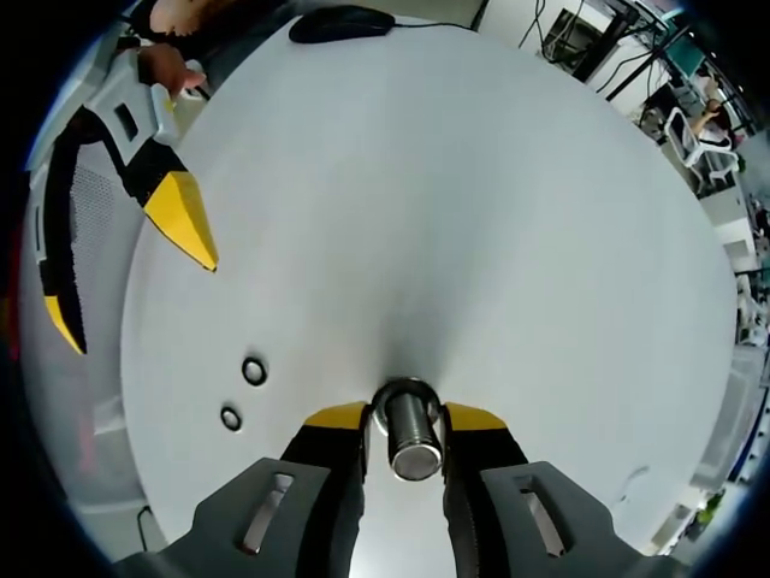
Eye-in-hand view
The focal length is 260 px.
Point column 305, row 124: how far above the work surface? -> ~0 mm.
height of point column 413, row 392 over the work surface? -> ~18 mm.
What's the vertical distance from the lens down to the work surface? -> ~140 mm.
